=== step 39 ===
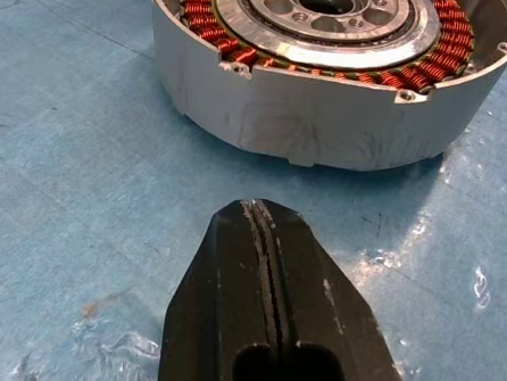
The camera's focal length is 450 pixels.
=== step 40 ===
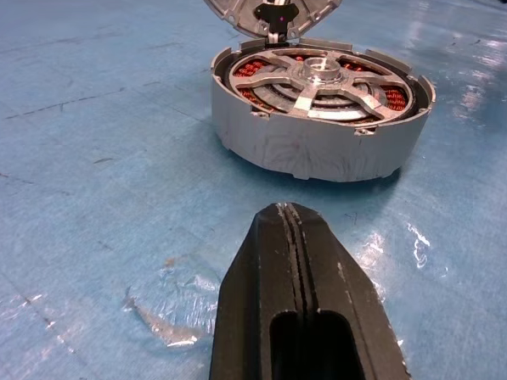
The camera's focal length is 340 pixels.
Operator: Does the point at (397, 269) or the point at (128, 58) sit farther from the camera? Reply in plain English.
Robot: Of the point at (397, 269) and the point at (128, 58), the more distant from the viewpoint is the point at (128, 58).
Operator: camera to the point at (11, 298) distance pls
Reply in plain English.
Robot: Along the camera's viewing axis, the point at (11, 298) is 0.092m out.
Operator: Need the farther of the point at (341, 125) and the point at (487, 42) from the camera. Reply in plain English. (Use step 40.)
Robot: Checking the point at (341, 125) against the point at (487, 42), the farther from the camera turns out to be the point at (487, 42).
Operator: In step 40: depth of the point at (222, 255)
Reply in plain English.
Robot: Relative to the camera, the point at (222, 255) sits at a depth of 0.107m.
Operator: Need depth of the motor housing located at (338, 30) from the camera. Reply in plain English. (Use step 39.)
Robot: Judging by eye, the motor housing located at (338, 30) is 0.120m from the camera.
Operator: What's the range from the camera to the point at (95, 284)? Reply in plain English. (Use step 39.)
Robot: The distance between the lens and the point at (95, 284) is 0.092m.
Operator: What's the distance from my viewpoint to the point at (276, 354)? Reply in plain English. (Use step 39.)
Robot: The point at (276, 354) appears at a camera distance of 0.061m.
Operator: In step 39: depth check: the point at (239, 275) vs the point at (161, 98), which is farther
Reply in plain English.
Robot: Of the point at (239, 275) and the point at (161, 98), the more distant from the viewpoint is the point at (161, 98).
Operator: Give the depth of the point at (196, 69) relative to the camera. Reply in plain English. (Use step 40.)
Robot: Along the camera's viewing axis, the point at (196, 69) is 0.219m out.
